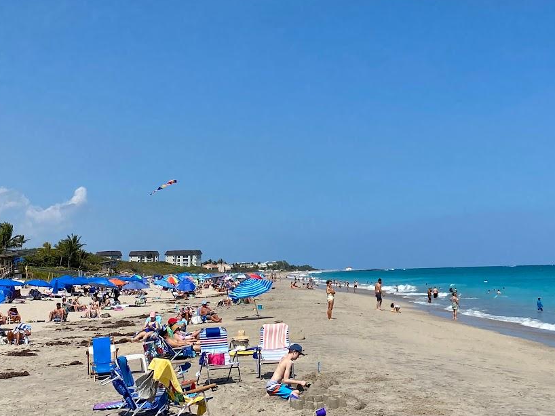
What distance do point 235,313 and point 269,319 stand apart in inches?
198

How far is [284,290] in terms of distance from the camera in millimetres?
64948

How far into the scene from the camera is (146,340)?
16.6m

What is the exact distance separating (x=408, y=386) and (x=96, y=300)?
3157 cm

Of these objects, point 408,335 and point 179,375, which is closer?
point 179,375

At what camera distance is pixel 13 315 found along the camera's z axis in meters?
27.6

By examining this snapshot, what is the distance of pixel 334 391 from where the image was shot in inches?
423

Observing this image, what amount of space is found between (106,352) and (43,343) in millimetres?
7992

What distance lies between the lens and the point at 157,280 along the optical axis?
81211 millimetres

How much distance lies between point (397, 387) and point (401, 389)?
0.80 feet

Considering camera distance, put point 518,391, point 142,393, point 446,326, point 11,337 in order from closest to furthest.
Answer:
1. point 142,393
2. point 518,391
3. point 11,337
4. point 446,326

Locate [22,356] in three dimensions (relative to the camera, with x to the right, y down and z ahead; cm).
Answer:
(-608, 353, 1736)

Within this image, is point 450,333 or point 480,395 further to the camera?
point 450,333

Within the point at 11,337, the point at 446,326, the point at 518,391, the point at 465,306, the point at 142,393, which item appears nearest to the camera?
the point at 142,393

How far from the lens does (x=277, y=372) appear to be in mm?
10950

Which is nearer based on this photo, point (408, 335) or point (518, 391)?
point (518, 391)

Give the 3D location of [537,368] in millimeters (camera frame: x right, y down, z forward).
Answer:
(5996, 3681, 14945)

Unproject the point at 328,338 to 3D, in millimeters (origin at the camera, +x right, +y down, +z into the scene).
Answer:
(1509, 3676, 19179)

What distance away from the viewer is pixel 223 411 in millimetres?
9889

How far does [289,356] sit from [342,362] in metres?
3.17

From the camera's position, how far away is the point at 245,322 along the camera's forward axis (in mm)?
25909

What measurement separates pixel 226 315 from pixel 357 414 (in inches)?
852

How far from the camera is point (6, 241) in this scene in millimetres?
80424
